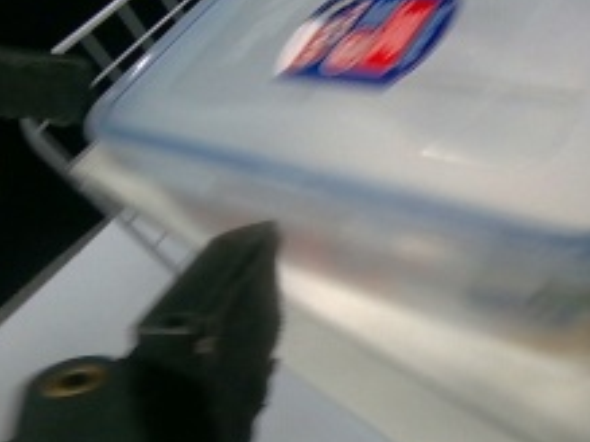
<question>What's the range from the camera to the point at (125, 233) (cm)?</question>
<answer>62.1cm.</answer>
<question>Work out whether the point at (95, 419) or the point at (49, 359) is the more distant one.</question>
<answer>The point at (49, 359).</answer>
<question>Camera-to-point at (184, 392) range (cm)?</question>
<answer>7.5cm.</answer>
<question>Is the point at (327, 392) or is the point at (136, 289) the farther one from the camera?</question>
<answer>The point at (136, 289).</answer>
<question>Please estimate how far the point at (125, 233) lies from the point at (136, 289). Use cm.</question>
<answer>8.2cm.</answer>
<question>Tell me the distance between the camera and the point at (467, 411). Use cm.</question>
<answer>34.7cm.</answer>
<question>Please estimate how far the point at (49, 359) lies from the point at (184, 392). Use cm.</question>
<answer>52.2cm.</answer>
